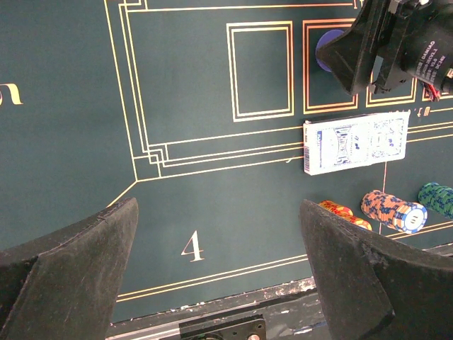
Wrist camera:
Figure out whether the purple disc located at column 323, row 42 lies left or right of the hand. right
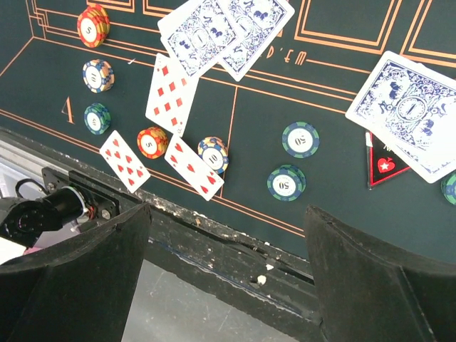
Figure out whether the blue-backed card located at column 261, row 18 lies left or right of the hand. right
